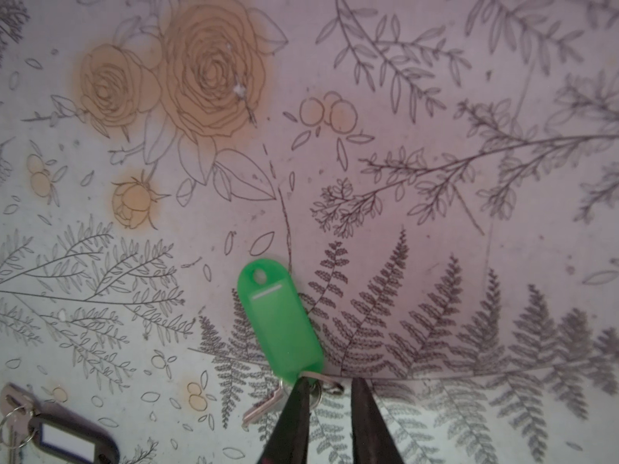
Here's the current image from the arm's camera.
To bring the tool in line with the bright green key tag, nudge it left.
